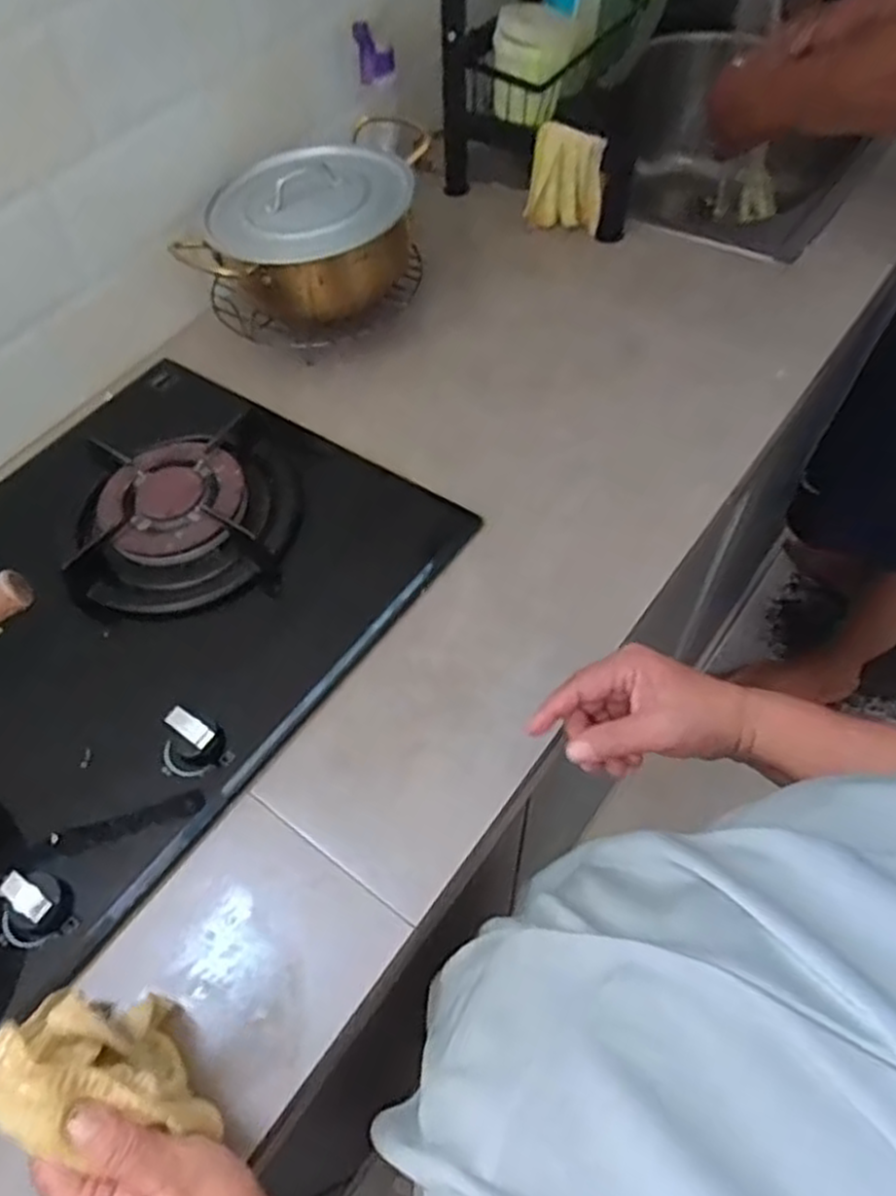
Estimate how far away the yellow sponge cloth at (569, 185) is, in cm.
81.1
